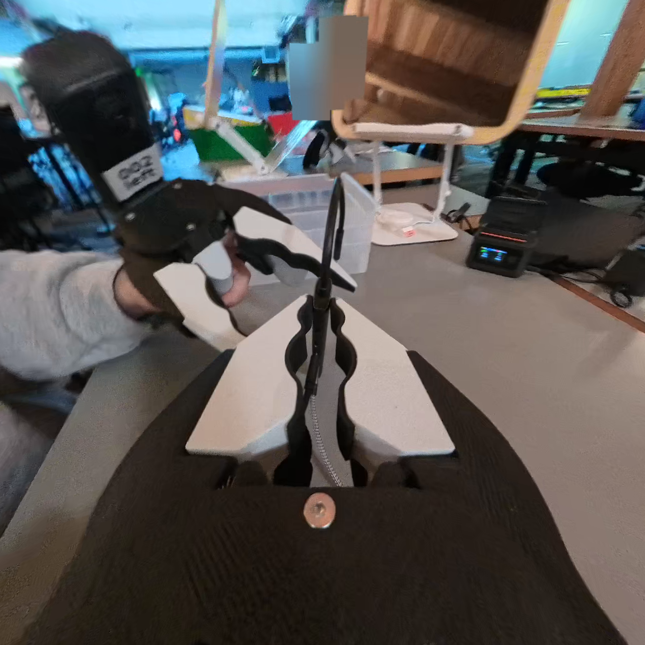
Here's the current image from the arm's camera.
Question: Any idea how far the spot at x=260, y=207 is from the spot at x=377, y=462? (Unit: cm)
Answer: 18.7 cm

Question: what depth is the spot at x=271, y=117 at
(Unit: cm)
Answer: Its depth is about 114.0 cm.

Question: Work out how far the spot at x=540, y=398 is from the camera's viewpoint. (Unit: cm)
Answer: Close to 23.6 cm.

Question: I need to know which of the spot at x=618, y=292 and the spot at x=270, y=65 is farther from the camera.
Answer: The spot at x=270, y=65 is the more distant one.

